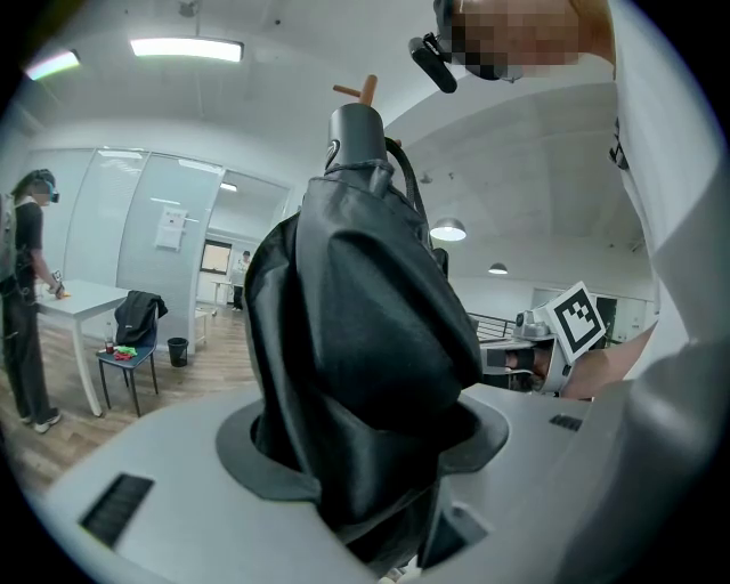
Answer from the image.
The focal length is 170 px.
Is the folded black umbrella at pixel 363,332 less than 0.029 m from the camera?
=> no
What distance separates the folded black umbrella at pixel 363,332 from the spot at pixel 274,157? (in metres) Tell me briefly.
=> About 3.09 m, straight-line.
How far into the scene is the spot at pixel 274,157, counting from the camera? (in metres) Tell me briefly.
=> Its depth is about 2.04 m.
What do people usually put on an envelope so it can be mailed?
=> A postage stamp.
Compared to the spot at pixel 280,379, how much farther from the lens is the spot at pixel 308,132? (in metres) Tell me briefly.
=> Roughly 1.94 m.
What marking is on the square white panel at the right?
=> It has a black square marker with a blocky white pattern inside.
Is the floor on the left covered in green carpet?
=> No, it looks like wood planks.
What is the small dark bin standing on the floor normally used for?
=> It is normally used for holding rubbish.
